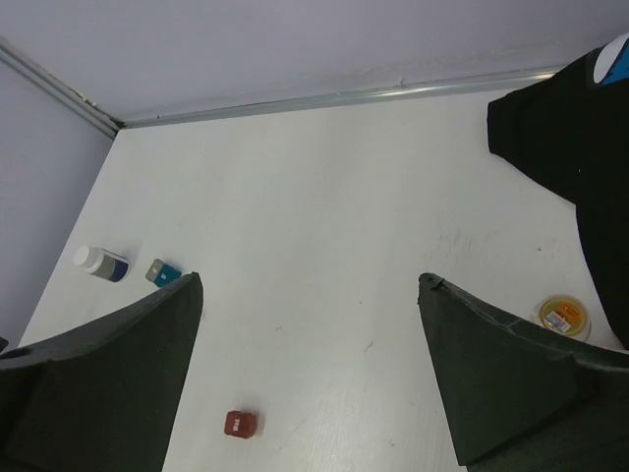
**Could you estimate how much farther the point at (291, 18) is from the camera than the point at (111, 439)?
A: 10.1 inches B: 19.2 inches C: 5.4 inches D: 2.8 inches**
B: 19.2 inches

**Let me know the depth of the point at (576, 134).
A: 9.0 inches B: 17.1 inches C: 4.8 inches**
B: 17.1 inches

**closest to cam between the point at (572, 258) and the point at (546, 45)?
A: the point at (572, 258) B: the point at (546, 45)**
A: the point at (572, 258)

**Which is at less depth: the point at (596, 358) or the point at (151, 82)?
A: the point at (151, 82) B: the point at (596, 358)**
B: the point at (596, 358)

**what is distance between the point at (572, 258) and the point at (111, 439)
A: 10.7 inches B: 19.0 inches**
B: 19.0 inches

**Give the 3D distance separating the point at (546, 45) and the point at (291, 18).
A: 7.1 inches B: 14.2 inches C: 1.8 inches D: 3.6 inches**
B: 14.2 inches

